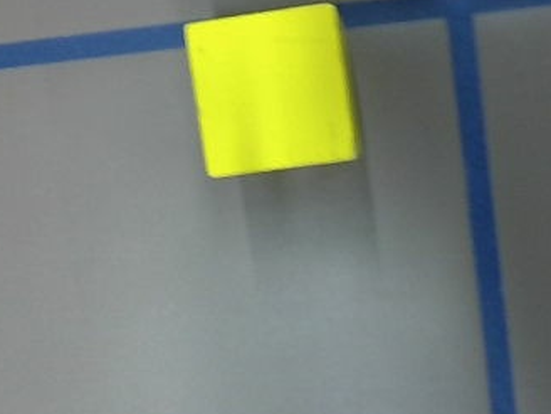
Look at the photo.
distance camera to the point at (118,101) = 29 cm
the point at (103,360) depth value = 30 cm
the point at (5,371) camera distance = 31 cm
